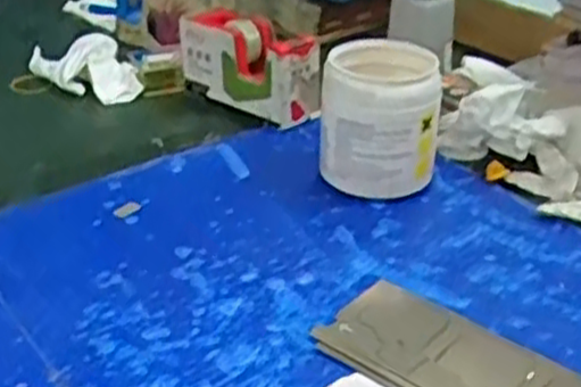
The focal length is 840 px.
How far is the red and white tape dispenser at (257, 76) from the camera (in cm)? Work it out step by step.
Edges: (179, 34), (320, 91)
True size ≈ 14.8 cm
Size in the image = √((320 − 179)² + (91 − 34)²) = 152 px
Distance from the camera = focal length × true size ÷ size in the image = 840 × 14.8 ÷ 152 = 81.8 cm
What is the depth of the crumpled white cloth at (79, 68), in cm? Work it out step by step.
Edges: (33, 48), (144, 87)
True size ≈ 12.2 cm
Size in the image = √((144 − 33)² + (87 − 48)²) = 118 px
Distance from the camera = focal length × true size ÷ size in the image = 840 × 12.2 ÷ 118 = 86.8 cm
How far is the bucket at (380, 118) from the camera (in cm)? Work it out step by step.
Edges: (380, 39), (380, 200)
True size ≈ 13.3 cm
Size in the image = 200 − 39 = 161 px
Distance from the camera = focal length × true size ÷ size in the image = 840 × 13.3 ÷ 161 = 69.4 cm
